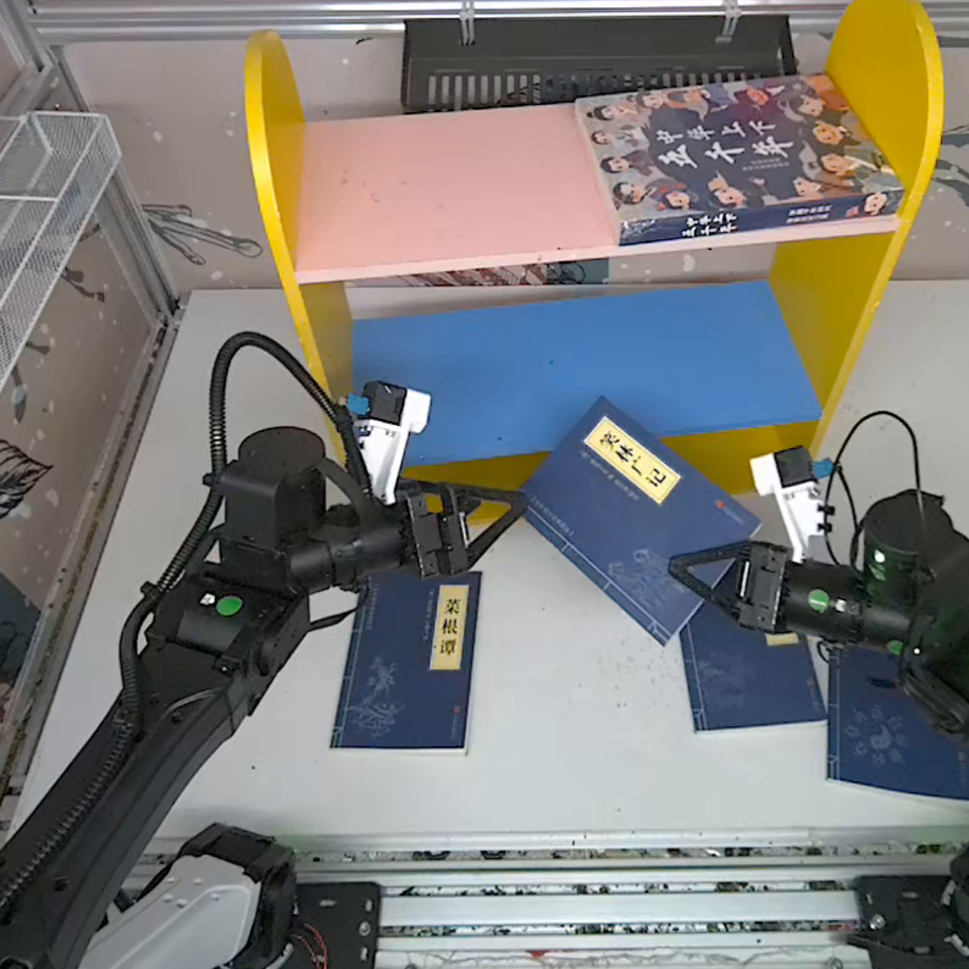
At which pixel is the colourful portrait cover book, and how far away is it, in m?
(756, 155), 0.734 m
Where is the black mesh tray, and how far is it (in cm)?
(505, 64), 96.2 cm
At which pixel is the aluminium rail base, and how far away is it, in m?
(585, 945), 0.744 m
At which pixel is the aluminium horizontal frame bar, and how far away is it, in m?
(619, 16), 0.958 m
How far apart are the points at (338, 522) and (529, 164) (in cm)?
34.2
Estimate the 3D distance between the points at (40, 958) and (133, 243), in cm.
92.8
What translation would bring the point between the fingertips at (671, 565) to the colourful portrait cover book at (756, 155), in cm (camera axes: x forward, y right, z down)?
-1.0, 6.8, -34.2
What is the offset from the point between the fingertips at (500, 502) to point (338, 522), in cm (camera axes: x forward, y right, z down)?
-8.9, -11.4, 0.2
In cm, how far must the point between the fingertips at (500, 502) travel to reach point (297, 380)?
19.4
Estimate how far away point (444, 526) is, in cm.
64.2
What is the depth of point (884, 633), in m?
0.643
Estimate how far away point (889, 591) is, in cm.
61.3
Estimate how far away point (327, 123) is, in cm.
80.2
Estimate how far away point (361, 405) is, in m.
0.677
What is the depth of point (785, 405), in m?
0.923
